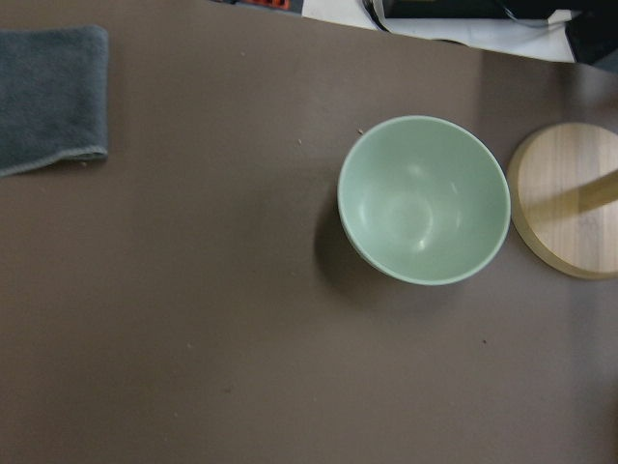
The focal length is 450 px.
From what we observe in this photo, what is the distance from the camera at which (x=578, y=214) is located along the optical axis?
15.62 inches

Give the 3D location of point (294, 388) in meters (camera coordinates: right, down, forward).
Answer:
(-0.012, 0.122, 0.345)

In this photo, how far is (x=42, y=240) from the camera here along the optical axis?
0.349m

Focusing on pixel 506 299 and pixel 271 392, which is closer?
pixel 271 392

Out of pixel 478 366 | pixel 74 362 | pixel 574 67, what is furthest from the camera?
pixel 574 67

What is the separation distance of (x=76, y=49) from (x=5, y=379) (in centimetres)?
26.8

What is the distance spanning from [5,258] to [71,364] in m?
0.098

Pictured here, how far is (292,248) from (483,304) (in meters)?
0.168

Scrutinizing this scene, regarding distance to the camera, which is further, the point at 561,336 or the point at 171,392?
the point at 561,336

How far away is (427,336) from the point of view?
36.6cm

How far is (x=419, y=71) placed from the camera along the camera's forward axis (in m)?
0.427

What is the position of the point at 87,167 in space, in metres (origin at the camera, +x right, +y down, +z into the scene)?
(-0.183, -0.052, 0.367)

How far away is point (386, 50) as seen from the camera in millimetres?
428

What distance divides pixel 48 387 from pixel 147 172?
17.8cm

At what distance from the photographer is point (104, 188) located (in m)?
0.365

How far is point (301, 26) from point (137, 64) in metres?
0.155

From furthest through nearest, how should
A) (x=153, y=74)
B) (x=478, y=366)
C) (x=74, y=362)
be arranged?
(x=153, y=74), (x=478, y=366), (x=74, y=362)

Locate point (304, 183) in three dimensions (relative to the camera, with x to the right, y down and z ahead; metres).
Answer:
(-0.005, -0.041, 0.386)

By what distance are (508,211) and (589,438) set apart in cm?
20.1

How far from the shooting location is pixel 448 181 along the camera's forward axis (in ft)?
1.227

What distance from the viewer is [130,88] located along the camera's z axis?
38.7cm

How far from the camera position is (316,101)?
406 mm

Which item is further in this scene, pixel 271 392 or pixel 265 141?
pixel 265 141
